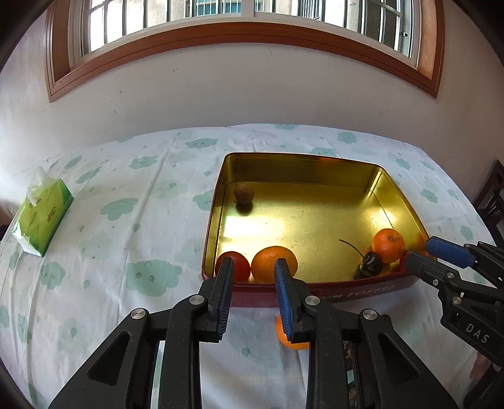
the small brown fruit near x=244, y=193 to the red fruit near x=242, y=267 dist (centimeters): 10.1
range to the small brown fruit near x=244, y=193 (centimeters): 23.3
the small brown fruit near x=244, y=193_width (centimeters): 2.4
